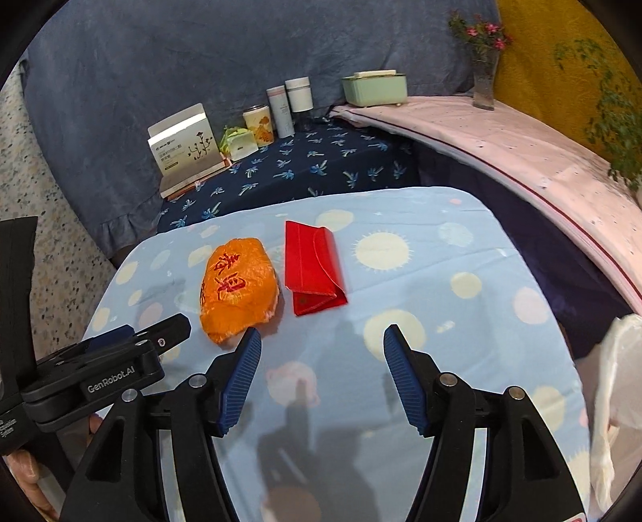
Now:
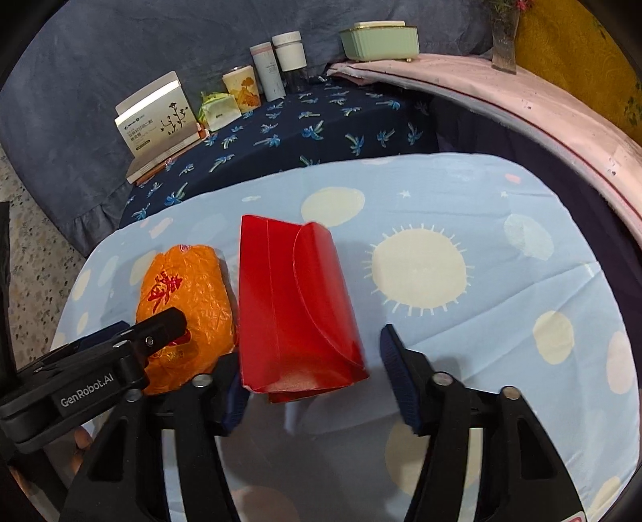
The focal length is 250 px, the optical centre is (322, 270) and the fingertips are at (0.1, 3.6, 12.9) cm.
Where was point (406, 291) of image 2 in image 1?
[373, 262]
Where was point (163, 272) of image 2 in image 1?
[225, 254]
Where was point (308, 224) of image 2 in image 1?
[321, 227]
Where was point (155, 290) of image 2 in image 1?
[219, 264]
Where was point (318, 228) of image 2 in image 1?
[327, 230]
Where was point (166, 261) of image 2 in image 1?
[227, 247]
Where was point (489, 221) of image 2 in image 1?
[429, 227]
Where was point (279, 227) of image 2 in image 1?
[305, 228]
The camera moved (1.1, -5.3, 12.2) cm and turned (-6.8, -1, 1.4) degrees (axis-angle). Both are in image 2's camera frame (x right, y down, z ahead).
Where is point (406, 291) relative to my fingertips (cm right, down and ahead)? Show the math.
Match in image 1: (373, 262)
Lens distortion: small
Without the rotation = (373, 262) rotated by (6.8, 1, -1.4) degrees = (378, 231)
Disparity in y = 231 - 291 = -60 px
Pixels from centre = 231 - 270 = -39 px
Depth = (focal length * move down - pixels from centre * move ahead) / disparity = (250 * (-5.3) - (-39) * 12.2) / (-60) = (-1325 - (-475.8)) / (-60) = -849.2 / (-60) = 14.2 cm
Right of the camera: about 5.0 cm
Down from the camera: about 1.3 cm
From the fingertips = (right, down, depth) - fingertips = (5.0, 1.3, 14.2) - (0.1, 3.6, 12.9) = (4.9, -2.3, 1.3) cm
Between the fingers? no
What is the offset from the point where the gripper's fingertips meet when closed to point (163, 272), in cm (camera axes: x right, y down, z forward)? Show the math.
Match in image 1: (225, 254)
Lens distortion: too large to triangulate
Depth: about 14.8 cm
Right of the camera: about -11.0 cm
Down from the camera: about 0.2 cm
From the fingertips = (right, down, depth) - fingertips = (-11.0, 0.2, 14.8) - (0.1, 3.6, 12.9) = (-11.1, -3.4, 1.9) cm
Between the fingers? no
